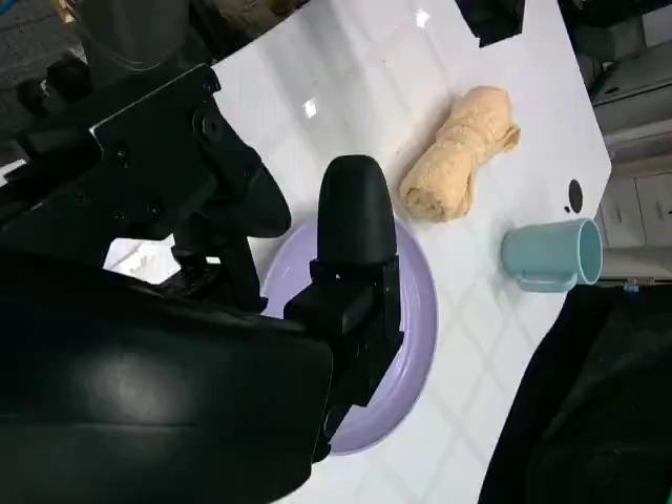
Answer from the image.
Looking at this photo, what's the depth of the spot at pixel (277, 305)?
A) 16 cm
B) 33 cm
B) 33 cm
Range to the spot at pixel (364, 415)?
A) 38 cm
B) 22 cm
A) 38 cm
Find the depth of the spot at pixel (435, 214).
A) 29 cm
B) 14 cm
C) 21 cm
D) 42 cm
D) 42 cm
